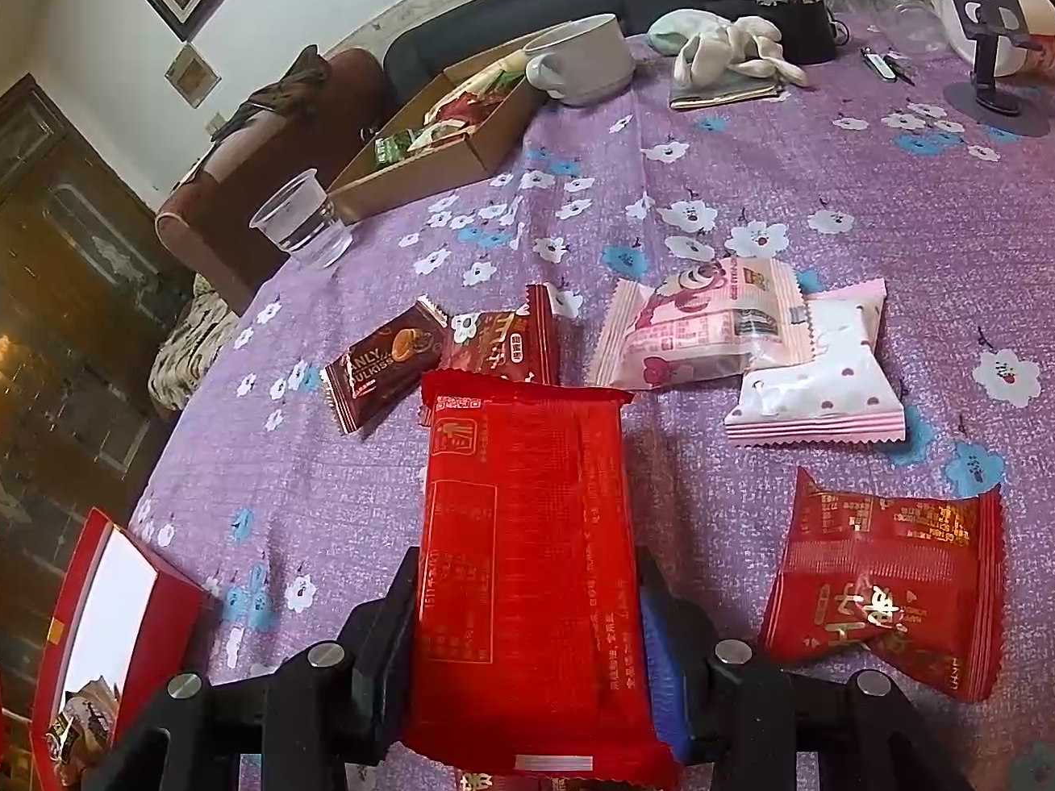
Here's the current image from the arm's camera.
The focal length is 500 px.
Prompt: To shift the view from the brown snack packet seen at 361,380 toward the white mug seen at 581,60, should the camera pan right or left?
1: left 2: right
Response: 2

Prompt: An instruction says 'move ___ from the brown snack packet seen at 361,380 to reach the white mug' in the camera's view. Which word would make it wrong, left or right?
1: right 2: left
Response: 2

